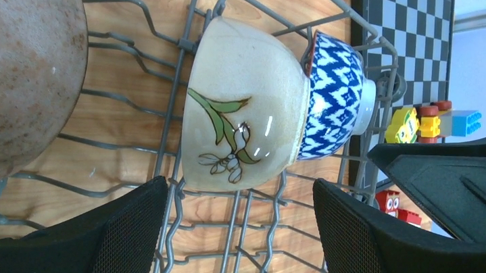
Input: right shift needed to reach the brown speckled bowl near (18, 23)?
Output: no
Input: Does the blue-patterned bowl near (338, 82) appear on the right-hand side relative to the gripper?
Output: yes
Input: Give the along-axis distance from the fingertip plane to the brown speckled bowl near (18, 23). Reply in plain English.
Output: 6 millimeters more.
